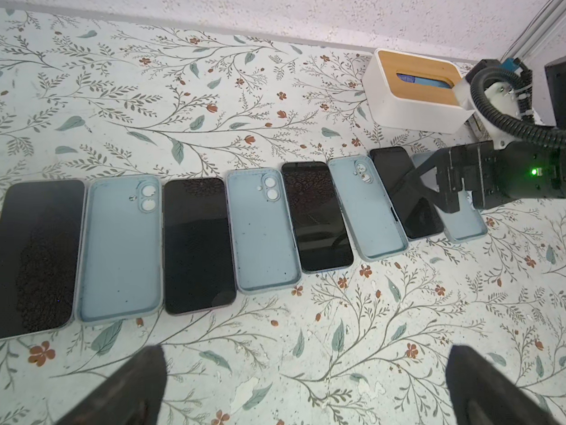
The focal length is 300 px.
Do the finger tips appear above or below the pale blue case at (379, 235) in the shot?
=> Below
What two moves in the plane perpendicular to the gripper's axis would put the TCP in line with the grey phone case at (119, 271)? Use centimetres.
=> Left: 19.4 centimetres, down: 12.2 centimetres
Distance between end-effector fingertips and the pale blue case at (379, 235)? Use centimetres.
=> Approx. 32.9 centimetres
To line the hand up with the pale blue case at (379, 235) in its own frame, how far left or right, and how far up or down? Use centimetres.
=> Right: 9.1 centimetres, down: 15.0 centimetres
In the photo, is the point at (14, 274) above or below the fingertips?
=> Above
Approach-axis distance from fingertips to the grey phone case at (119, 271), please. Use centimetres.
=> Approx. 17.8 centimetres
